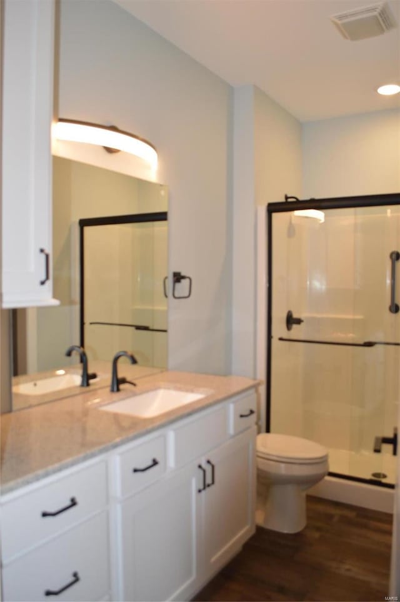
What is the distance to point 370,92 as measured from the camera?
3.28 metres

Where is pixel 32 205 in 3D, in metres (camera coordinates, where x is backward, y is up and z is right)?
(-1.49, 0.28, -0.49)

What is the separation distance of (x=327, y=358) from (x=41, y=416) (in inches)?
90.7

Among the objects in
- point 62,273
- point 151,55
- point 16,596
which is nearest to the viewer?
point 16,596

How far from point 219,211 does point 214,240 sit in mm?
194

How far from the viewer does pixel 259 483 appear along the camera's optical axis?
9.84 ft

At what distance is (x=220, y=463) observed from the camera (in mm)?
2258

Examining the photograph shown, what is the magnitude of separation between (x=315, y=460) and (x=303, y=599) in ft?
2.31

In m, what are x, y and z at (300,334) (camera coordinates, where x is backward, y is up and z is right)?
(-3.57, -0.23, 0.71)

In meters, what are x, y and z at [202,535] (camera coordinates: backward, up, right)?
(-2.14, -0.98, 0.01)

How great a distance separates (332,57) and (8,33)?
1915 mm

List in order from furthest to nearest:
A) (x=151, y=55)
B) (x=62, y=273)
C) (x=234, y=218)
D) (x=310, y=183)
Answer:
(x=310, y=183) > (x=234, y=218) > (x=151, y=55) > (x=62, y=273)

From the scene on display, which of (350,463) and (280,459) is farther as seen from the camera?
(350,463)

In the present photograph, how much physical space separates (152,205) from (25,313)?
92 centimetres

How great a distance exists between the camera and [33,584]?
4.45ft

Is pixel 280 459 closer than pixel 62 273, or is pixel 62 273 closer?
pixel 62 273

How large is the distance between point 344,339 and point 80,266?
2.07 metres

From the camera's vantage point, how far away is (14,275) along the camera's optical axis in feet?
4.76

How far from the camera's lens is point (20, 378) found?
193 cm

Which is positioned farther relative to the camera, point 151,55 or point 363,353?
point 363,353

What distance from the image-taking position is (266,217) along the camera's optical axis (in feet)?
10.6

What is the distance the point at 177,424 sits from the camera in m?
1.93

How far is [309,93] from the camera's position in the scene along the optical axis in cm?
331
